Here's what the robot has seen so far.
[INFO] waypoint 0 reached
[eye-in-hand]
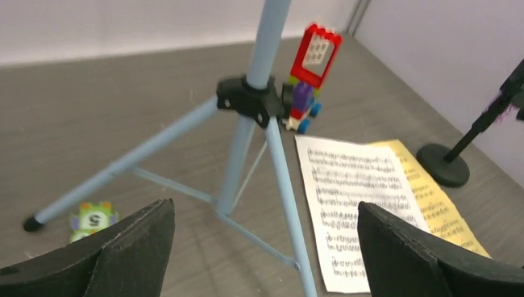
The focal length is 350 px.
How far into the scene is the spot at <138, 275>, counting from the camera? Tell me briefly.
About 10.9 cm.
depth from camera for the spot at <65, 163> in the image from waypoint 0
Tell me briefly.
The depth is 50.3 cm.
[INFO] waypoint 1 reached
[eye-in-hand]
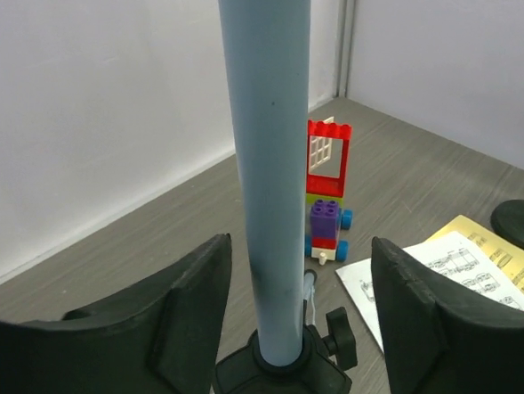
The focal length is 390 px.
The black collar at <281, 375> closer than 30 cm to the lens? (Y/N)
Y
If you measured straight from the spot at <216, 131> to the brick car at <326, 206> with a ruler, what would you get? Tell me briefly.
About 30.1 cm, straight-line.
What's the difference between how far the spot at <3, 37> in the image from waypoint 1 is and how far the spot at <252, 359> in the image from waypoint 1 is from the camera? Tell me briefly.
27.5 cm, approximately.
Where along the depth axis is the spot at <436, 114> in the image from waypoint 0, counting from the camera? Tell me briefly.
82.7 cm, roughly.
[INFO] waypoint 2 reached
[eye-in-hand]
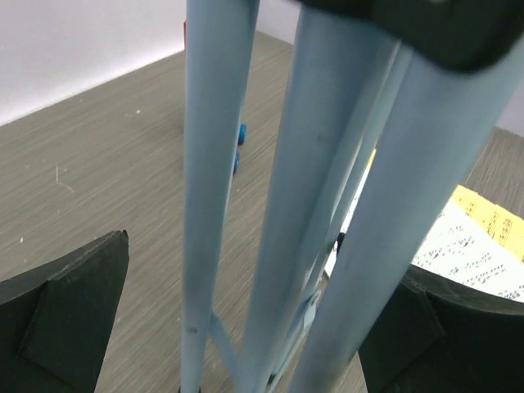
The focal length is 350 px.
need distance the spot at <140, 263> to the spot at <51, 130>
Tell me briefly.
Estimated: 27.1 cm.
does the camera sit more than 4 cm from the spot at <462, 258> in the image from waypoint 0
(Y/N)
Y
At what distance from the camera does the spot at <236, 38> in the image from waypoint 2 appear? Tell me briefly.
Roughly 7.0 cm.
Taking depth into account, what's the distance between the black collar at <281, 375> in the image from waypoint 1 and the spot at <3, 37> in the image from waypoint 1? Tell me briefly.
Estimated: 47.1 cm.
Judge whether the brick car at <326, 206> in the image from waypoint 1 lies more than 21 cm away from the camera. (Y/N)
Y
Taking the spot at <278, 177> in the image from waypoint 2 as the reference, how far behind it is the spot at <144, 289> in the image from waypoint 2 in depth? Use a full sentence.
The spot at <144, 289> in the image from waypoint 2 is farther by 25.4 cm.
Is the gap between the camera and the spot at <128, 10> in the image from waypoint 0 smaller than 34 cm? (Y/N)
N
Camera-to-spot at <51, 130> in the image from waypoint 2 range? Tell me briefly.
Its depth is about 48.3 cm.
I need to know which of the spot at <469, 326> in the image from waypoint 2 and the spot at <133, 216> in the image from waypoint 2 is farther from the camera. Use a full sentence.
I think the spot at <133, 216> in the image from waypoint 2.
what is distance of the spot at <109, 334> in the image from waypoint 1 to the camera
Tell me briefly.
Around 6.0 cm.
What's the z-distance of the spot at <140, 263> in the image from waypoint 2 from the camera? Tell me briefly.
Approximately 35.4 cm.
